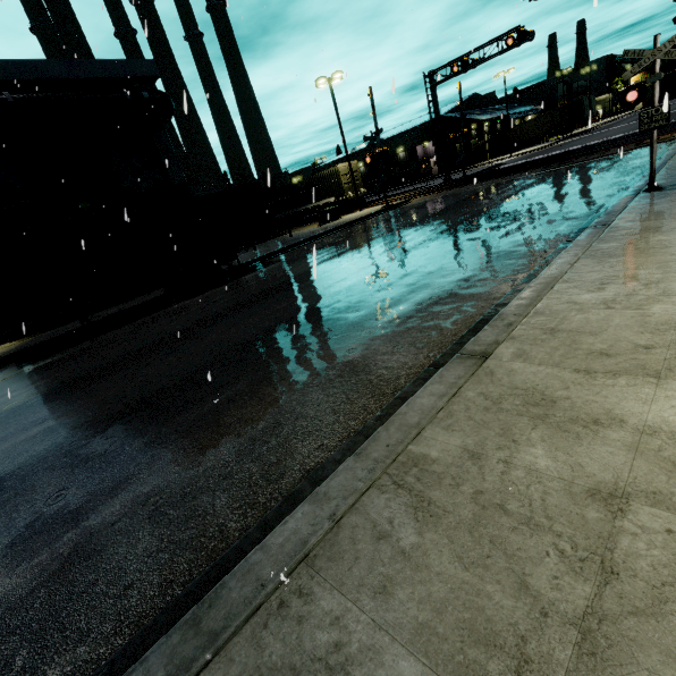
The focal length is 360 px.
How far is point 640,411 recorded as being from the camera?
2467 mm

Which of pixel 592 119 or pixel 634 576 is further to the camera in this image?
pixel 592 119

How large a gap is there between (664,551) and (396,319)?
4.58 m

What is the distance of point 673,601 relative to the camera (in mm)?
1496

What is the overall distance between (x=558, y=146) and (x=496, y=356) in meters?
47.5

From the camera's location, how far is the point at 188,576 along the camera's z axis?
252cm

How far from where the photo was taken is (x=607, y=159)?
17.8m

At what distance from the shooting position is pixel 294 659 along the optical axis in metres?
1.65

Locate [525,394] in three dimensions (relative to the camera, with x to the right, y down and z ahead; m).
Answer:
(1.50, 0.45, 2.95)

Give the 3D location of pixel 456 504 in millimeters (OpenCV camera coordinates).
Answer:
(706, 997, 2181)

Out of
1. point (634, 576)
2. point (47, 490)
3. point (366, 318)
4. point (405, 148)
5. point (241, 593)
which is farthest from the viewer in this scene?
point (405, 148)

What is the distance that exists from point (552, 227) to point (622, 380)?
23.7 feet

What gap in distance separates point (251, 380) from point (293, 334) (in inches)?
66.0

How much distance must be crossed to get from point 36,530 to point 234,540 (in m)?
2.33

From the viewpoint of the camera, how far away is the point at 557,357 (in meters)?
3.29

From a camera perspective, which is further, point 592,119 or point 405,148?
point 592,119

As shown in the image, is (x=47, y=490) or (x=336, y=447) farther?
(x=47, y=490)

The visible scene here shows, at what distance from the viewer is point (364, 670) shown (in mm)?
1542

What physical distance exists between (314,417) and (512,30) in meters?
33.9

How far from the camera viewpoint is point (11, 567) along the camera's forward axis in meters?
3.08

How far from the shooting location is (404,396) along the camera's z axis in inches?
148

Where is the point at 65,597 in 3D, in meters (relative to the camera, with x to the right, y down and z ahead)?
(-2.04, 1.94, 2.64)

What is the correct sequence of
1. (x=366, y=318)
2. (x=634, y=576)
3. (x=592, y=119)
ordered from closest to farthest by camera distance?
(x=634, y=576)
(x=366, y=318)
(x=592, y=119)
